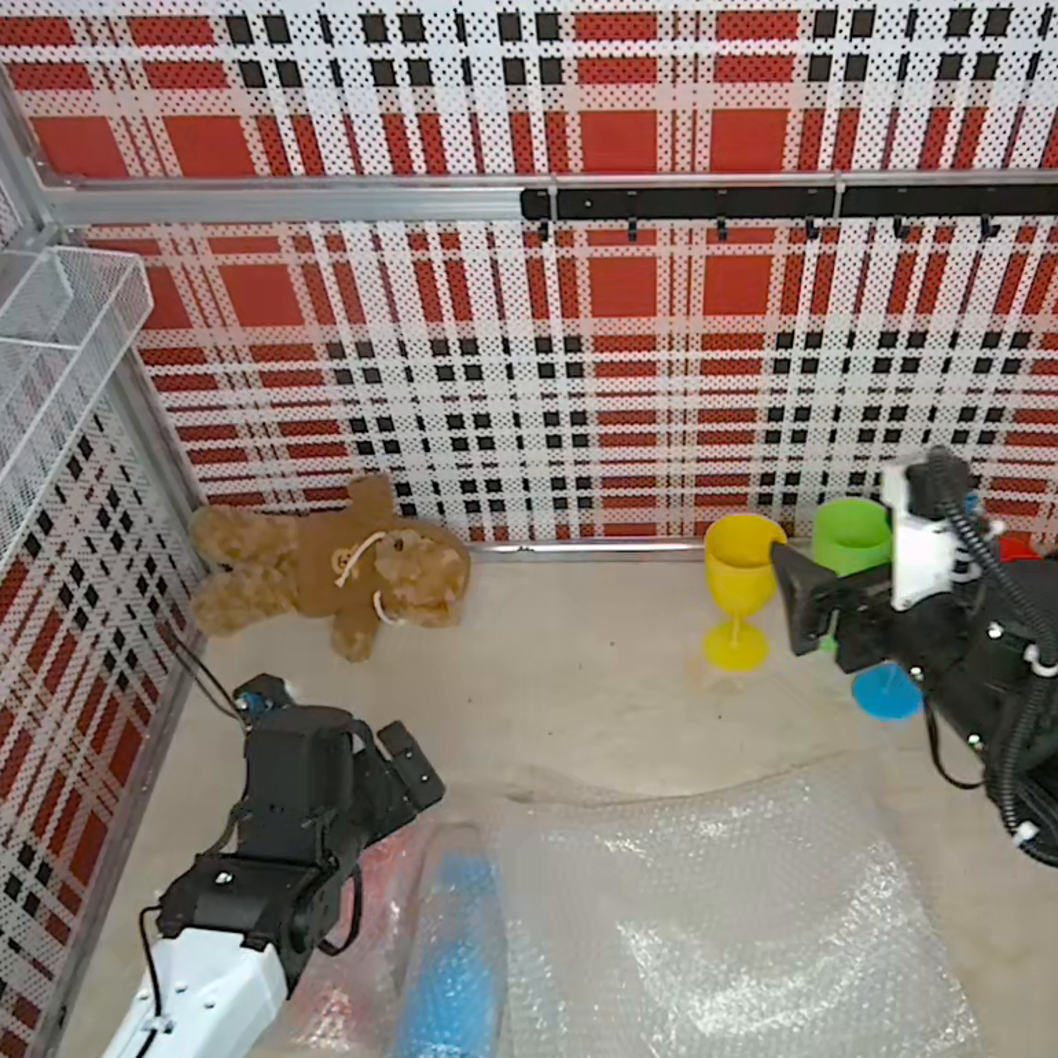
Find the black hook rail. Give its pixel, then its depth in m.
(900, 202), 0.901 m
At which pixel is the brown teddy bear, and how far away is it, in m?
(359, 568), 1.115 m
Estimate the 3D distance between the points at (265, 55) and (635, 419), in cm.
49.1
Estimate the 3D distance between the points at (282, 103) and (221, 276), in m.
0.194
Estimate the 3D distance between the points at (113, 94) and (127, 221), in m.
0.114
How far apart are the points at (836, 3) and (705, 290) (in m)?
0.281
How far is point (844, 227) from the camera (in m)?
0.966
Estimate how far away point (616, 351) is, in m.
1.078
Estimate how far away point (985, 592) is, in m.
0.534
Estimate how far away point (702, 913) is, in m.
0.905
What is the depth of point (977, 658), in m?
0.552
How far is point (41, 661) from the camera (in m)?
0.944
